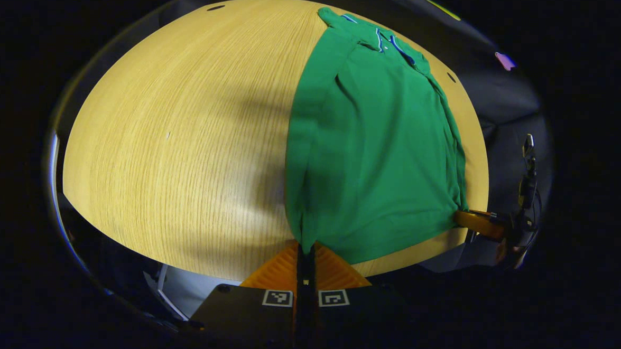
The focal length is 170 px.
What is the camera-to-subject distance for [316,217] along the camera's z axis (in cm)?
18.3

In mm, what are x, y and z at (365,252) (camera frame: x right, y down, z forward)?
(74, 117, 192)

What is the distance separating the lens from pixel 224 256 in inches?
6.40

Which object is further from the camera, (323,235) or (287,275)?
(323,235)

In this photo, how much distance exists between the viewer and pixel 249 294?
60 mm

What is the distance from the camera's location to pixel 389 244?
0.205 meters

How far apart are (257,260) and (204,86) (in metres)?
0.270

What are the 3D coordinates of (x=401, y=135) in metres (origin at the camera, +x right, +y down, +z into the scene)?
(0.145, -0.070, 0.234)

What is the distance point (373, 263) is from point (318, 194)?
16.7cm

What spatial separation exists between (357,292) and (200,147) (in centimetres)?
21.2

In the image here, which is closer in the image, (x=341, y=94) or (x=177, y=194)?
(x=177, y=194)

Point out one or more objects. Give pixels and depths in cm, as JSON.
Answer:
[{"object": "tabletop", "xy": [182, 142], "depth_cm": 15.8}]

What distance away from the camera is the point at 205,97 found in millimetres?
169

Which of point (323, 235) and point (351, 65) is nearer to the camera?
point (323, 235)

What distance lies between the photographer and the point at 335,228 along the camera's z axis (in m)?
0.183

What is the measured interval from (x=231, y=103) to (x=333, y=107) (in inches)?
5.32

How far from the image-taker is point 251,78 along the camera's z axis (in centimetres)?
19.0

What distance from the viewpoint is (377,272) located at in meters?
0.224
